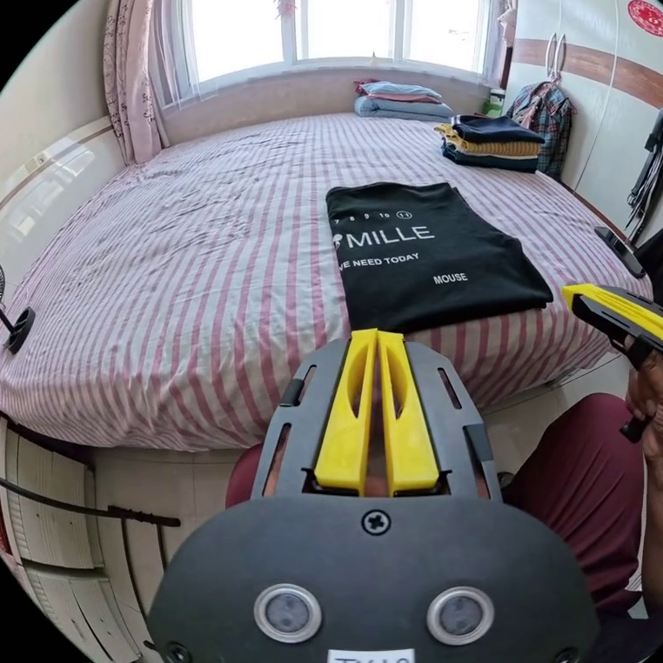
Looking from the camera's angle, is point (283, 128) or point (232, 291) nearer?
point (232, 291)

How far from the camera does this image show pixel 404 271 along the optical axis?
0.330 metres

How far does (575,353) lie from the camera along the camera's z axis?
33.5 centimetres

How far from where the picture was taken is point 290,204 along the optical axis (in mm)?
533

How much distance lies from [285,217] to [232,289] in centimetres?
22.2

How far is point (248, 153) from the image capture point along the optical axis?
2.988 feet

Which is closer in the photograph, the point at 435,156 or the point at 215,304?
the point at 215,304

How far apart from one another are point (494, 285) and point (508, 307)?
37mm

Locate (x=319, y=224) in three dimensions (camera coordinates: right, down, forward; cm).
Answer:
(-2.7, -21.2, 46.6)

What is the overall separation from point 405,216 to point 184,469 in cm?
106.0

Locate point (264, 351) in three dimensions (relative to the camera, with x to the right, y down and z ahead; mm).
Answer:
(-85, 25, 309)

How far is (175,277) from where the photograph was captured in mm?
436

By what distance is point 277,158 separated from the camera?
79.6 centimetres

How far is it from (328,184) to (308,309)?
444mm

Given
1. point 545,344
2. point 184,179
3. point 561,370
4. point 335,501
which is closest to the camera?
point 335,501

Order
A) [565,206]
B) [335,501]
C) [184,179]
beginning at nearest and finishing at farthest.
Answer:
[335,501] → [565,206] → [184,179]

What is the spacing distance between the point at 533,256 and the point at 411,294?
1.001 feet

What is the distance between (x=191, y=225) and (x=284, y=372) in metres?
0.515

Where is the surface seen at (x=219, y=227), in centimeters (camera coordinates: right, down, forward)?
(-27.0, -24.2, 52.6)

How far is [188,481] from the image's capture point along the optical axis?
2.348ft

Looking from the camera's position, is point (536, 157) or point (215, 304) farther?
point (536, 157)

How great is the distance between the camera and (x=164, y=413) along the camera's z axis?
325mm

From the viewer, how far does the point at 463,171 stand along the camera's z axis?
0.614m
